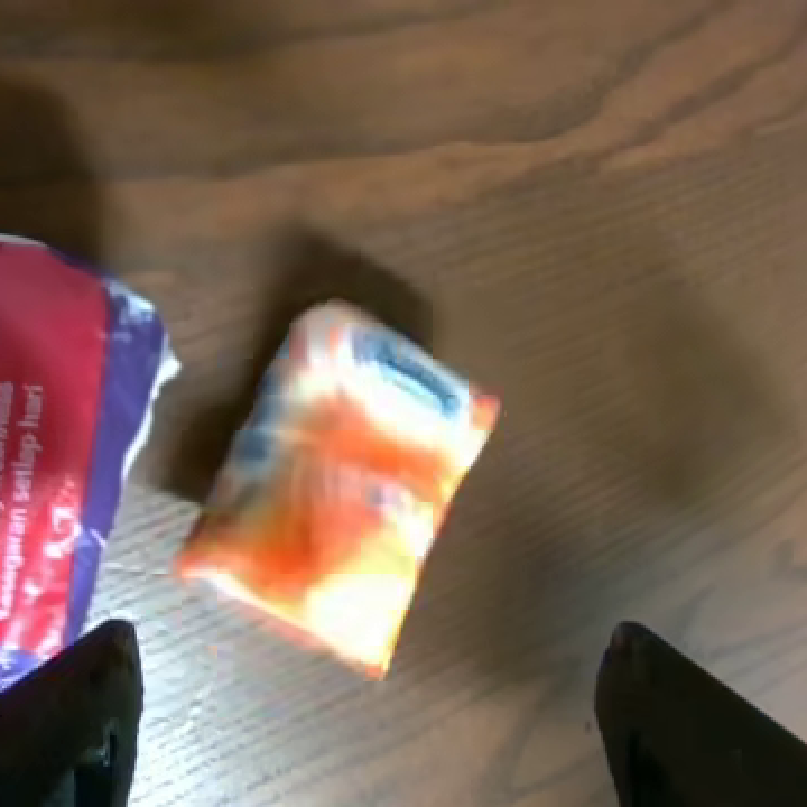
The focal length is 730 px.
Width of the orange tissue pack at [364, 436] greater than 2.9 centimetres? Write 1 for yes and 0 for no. 1
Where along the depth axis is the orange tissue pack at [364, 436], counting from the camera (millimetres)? About 167 millimetres.
